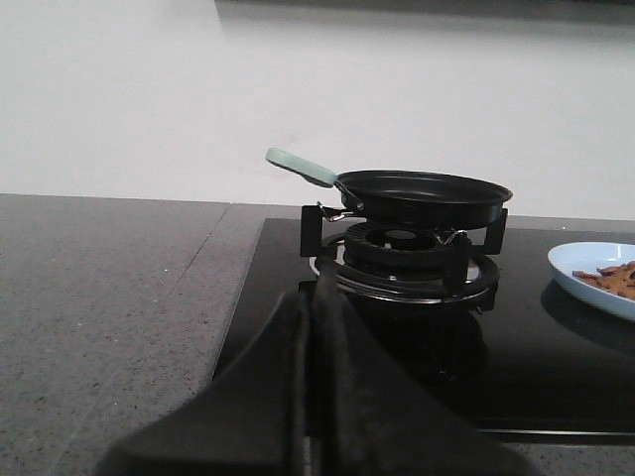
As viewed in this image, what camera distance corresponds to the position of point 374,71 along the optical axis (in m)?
0.700

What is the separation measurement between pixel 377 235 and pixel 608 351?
207mm

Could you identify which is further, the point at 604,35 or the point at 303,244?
the point at 604,35

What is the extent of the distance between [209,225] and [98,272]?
183mm

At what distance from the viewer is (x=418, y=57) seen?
696 millimetres

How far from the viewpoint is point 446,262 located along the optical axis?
1.428 feet

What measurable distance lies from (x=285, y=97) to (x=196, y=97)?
0.418 feet

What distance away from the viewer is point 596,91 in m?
0.713

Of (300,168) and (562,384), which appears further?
(300,168)

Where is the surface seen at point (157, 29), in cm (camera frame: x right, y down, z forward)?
(-22.3, -25.9, 67.8)

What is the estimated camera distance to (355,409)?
69 mm

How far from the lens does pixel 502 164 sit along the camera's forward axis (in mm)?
742

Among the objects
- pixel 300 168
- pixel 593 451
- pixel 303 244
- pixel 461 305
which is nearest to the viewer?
pixel 593 451

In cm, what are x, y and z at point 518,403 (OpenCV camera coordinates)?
(11.6, 10.8, 28.4)

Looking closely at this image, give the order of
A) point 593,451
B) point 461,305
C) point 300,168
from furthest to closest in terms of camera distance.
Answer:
point 461,305, point 300,168, point 593,451

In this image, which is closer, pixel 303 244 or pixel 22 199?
pixel 303 244

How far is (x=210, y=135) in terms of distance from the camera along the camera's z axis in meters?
0.723

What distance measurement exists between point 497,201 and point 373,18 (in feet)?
1.259

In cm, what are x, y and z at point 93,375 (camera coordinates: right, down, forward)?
(-13.6, 9.7, 29.8)

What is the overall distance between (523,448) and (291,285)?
238mm

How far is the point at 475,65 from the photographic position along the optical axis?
2.298ft

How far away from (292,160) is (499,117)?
460 mm

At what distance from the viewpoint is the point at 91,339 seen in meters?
0.340
